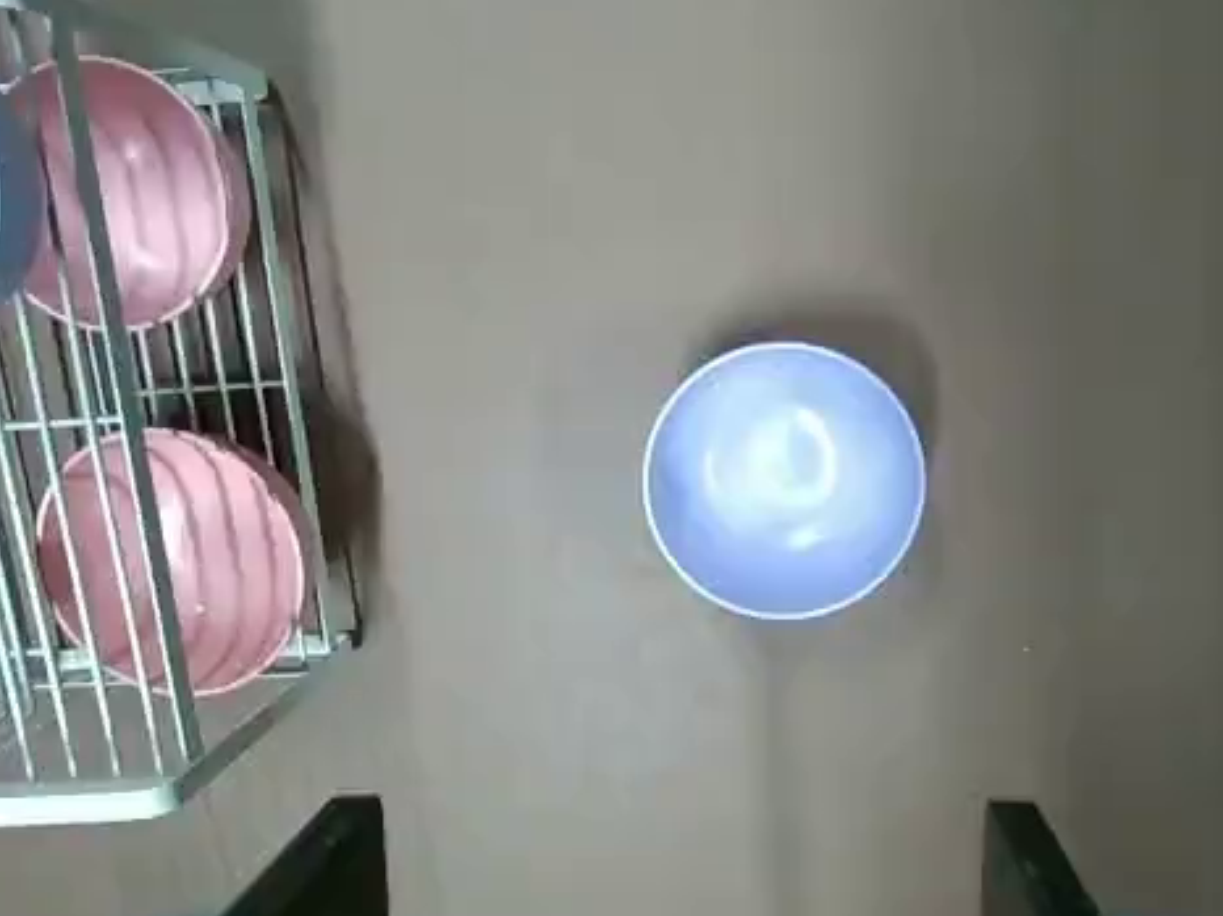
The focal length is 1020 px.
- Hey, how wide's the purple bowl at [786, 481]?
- 0.137 m.
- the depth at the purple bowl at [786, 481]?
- 0.529 m.
